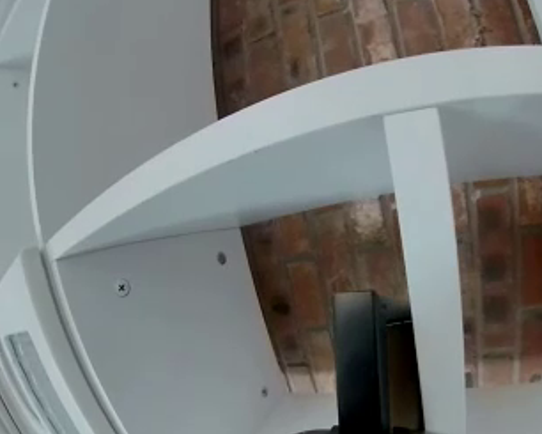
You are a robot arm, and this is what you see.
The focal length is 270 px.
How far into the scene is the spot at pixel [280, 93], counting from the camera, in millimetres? It's roughly 429mm from the lens.
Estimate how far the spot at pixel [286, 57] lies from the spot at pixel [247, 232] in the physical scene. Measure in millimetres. Around 284mm.
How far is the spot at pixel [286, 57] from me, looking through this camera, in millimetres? It's 426mm away.
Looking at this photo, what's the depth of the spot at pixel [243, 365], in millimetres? Depth: 306mm.
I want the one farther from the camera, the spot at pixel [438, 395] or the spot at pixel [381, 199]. Probably the spot at pixel [381, 199].
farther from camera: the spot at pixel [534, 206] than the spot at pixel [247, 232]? No.
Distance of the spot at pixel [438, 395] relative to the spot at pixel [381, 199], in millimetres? My estimate is 323mm.
